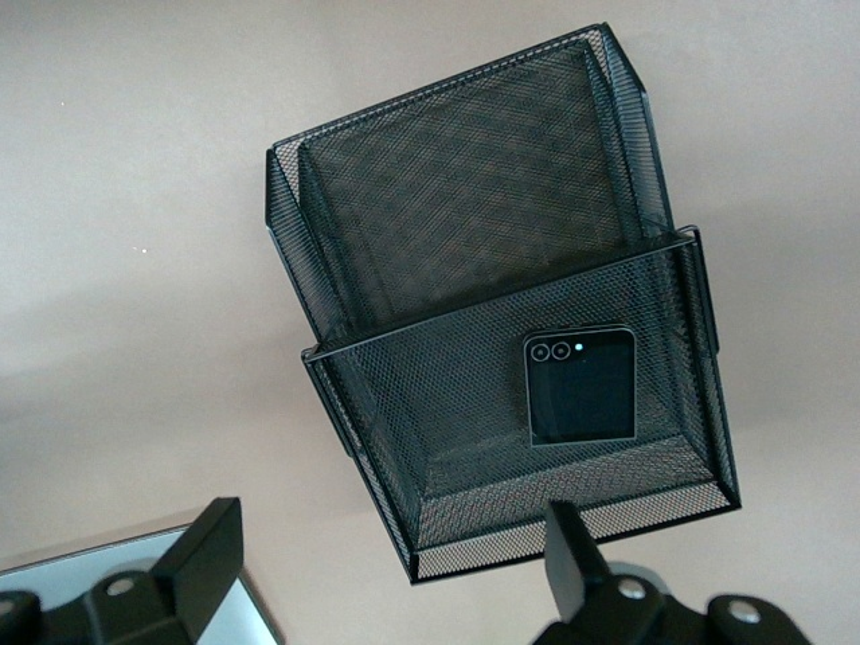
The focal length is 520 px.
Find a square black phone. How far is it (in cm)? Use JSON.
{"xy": [581, 370], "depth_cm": 33.9}
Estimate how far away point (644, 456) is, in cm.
43.6
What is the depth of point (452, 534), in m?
0.418
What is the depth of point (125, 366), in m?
0.515
